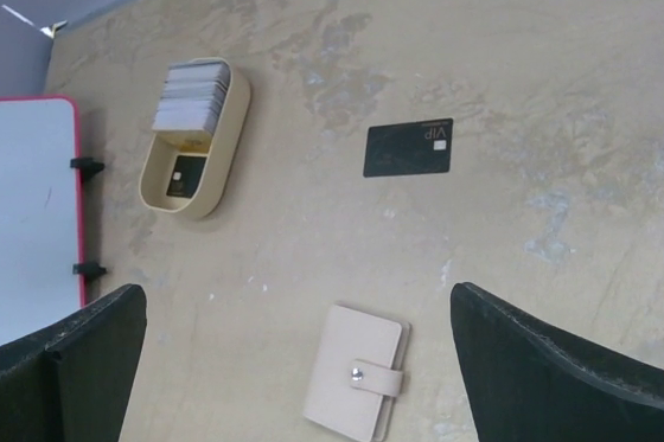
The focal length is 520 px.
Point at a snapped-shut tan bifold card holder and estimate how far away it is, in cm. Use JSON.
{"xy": [357, 378], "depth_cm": 45.4}
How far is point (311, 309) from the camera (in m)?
0.50
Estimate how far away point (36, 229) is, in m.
0.66
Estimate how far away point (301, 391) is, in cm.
48.6
